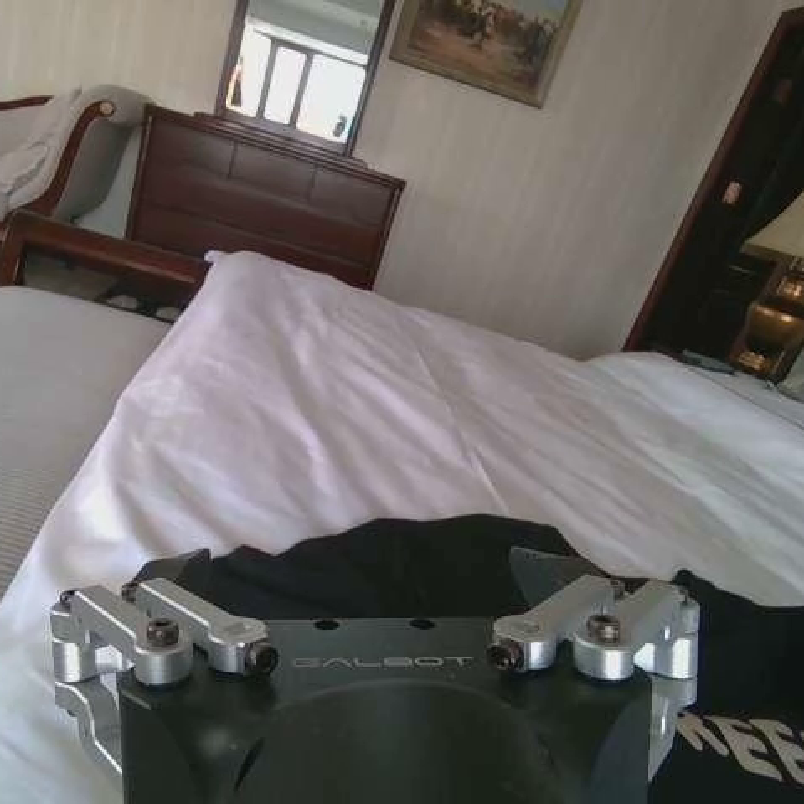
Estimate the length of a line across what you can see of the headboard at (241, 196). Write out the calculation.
Real size ~ 113.6 cm
Edge pixels: (137, 169), (387, 236)
Size in pixels = sqrt((387 - 137)**2 + (236 - 169)**2) = 259 px
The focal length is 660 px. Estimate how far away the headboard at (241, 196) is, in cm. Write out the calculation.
Depth = focal length * real size / size in pixels = 660 * 113.6 / 259 = 289.5 cm
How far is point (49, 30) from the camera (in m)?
3.050
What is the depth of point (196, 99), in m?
3.189
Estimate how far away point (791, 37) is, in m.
3.092
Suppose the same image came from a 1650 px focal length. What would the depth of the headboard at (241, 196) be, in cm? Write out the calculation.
Depth = focal length * real size / size in pixels = 1650 * 113.6 / 259 = 723.7 cm
